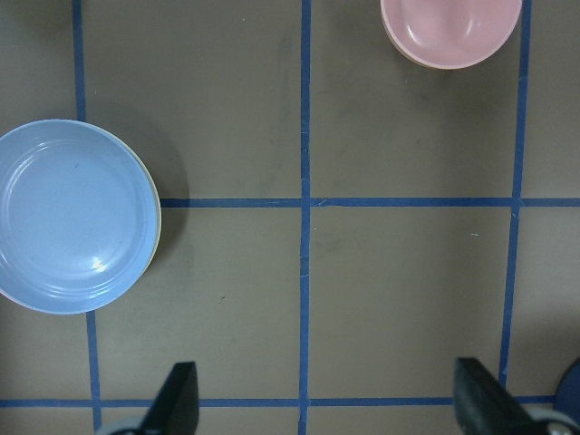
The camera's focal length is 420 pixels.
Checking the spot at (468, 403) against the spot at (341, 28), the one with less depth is the spot at (468, 403).
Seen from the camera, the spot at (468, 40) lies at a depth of 0.442 meters.
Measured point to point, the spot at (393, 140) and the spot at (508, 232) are 0.171 meters apart.
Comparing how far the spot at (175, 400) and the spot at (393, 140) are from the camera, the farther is the spot at (393, 140).
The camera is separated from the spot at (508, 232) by 0.482 meters.
